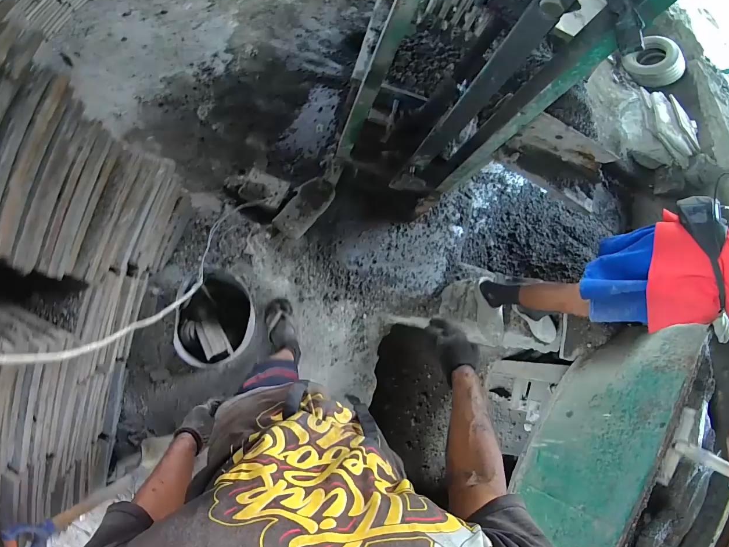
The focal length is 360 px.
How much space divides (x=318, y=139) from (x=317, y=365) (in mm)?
1035

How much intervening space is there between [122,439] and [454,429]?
1.290 metres

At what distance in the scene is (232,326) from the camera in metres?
1.116

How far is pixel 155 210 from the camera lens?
0.879m

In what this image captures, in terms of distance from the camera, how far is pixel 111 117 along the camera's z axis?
1360 millimetres

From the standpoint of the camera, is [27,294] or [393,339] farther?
[393,339]

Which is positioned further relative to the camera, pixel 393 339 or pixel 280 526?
pixel 393 339

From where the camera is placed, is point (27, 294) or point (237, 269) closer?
point (27, 294)

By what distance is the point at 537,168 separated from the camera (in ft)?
3.478

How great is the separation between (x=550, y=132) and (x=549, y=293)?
508 mm

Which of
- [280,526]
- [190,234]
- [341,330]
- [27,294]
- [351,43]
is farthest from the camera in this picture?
[351,43]

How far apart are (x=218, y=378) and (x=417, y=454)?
1173 mm

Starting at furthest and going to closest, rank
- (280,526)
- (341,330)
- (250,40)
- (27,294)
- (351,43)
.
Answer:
(351,43), (250,40), (341,330), (27,294), (280,526)

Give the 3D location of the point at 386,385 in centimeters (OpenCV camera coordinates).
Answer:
(13.0, 60.3, 187.8)

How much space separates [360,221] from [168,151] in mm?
940

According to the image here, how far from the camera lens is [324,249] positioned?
152.4cm

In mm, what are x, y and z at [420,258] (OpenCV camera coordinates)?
(254, -69, 1609)

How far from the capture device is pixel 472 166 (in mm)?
1132

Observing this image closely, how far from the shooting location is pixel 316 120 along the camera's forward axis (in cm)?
164.5

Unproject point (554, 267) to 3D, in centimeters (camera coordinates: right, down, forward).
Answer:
(103.0, -4.4, 174.3)

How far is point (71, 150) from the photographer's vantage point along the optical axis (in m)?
0.428

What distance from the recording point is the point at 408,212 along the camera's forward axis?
63.58 inches

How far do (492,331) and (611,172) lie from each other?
1.968 metres
